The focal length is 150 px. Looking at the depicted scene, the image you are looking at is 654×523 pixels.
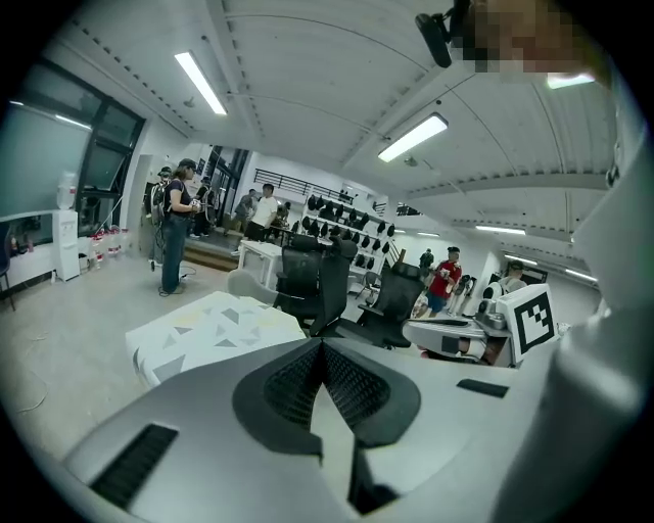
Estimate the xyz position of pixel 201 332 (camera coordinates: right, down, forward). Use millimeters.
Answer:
(-448, 259, 442)

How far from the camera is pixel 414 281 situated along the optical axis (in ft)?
5.382

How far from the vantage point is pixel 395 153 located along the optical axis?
176.2 cm

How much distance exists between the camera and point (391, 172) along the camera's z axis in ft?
9.573

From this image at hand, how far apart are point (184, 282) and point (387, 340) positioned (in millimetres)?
2713

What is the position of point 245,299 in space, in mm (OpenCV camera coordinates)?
(-425, 207, 760)

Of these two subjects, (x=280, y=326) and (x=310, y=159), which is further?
(x=310, y=159)

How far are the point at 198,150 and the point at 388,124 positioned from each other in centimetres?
458.1

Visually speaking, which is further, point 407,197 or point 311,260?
point 407,197

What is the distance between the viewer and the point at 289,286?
1.727 meters

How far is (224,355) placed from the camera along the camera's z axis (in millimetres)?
393

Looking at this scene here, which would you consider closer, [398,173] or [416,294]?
[416,294]

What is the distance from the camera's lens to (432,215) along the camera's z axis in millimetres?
3907

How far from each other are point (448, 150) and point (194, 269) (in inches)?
179.57

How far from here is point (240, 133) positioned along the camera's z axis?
7.989ft

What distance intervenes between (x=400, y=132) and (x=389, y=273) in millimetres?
1986

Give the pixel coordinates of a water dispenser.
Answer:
(67, 240)

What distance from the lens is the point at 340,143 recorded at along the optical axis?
8.059 feet
